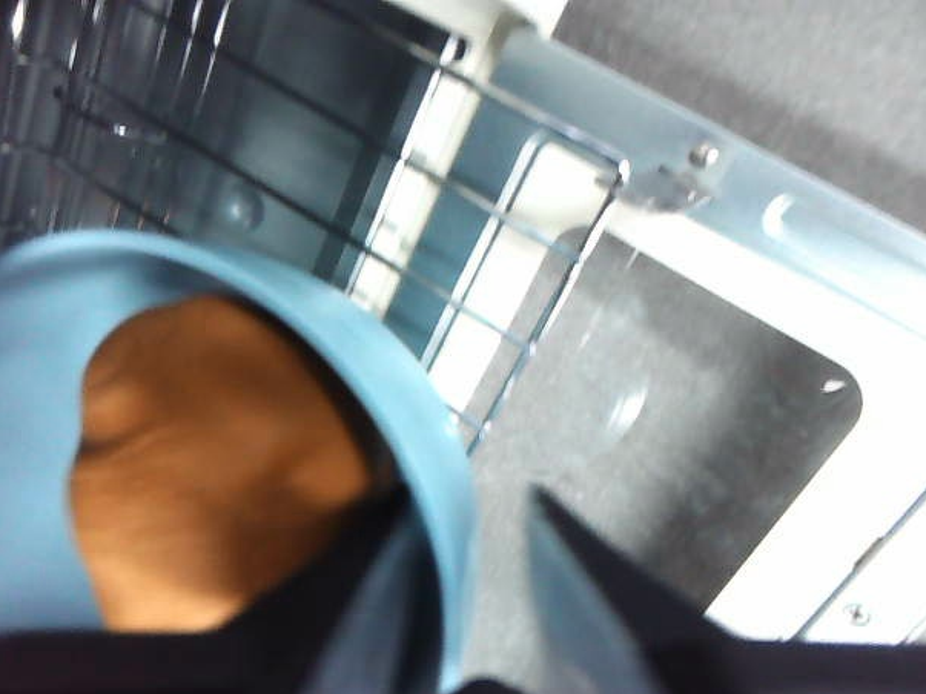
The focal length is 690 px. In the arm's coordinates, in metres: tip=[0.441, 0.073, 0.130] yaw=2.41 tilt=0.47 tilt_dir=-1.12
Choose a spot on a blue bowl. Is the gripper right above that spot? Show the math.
Blue bowl: at (435, 462)
Where the gripper would land: (475, 499)
Error right in the image ≈ 0.001 m
Error up in the image ≈ 0.013 m
Image right, in the arm's axes = (cos(yaw), sin(yaw)) = (cos(2.41), sin(2.41)) = (-0.744, 0.668)
Image up, in the arm's axes = (-sin(yaw), cos(yaw)) = (-0.668, -0.744)
Move = error right * image right + error up * image up = 0.001 * (-0.744, 0.668) + 0.013 * (-0.668, -0.744) = (-0.009, -0.009) m
Goal = tip + move = (0.441, 0.073) + (-0.009, -0.009) = (0.432, 0.064) m
Distance to move = sqrt((-0.009)^2 + (-0.009)^2) = 0.013 m
Lined up (within 0.02 m)? 0.013 < 0.02, so yes
